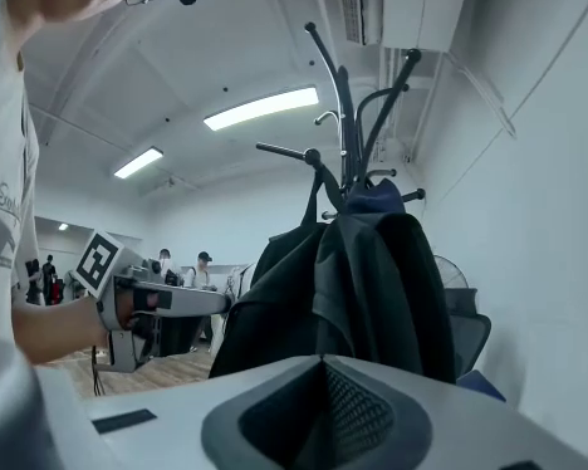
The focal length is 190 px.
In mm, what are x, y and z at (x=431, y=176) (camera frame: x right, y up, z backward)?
(1687, 800, -1998)

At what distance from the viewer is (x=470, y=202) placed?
47.54 inches

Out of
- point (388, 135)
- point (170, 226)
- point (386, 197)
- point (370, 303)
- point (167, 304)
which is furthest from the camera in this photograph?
point (170, 226)

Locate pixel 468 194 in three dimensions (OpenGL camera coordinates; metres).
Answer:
(1.476, 0.418, -1.241)

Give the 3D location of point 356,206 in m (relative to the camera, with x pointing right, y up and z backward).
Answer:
(0.080, 0.038, -0.239)

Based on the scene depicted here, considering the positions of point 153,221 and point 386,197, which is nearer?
point 386,197

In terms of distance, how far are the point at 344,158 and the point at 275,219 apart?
2.727 meters

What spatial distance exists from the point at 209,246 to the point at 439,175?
12.139 ft

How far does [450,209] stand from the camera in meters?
1.575

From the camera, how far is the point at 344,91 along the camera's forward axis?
0.368 m

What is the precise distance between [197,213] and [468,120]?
4.191 meters

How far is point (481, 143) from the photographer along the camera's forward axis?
37.91 inches

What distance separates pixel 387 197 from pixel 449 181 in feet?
6.718

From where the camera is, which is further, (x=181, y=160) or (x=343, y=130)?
(x=181, y=160)

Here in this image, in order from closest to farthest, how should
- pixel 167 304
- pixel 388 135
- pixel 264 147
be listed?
pixel 167 304
pixel 264 147
pixel 388 135

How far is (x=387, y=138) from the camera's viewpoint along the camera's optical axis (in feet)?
7.531

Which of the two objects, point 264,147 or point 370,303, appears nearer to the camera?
point 370,303

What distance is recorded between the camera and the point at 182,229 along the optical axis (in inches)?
147.66

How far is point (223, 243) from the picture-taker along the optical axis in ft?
10.913

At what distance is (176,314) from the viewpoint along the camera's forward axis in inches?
6.76

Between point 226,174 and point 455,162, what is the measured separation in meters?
3.376

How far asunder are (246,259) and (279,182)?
4.432 feet

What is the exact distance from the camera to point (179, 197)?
3.960m
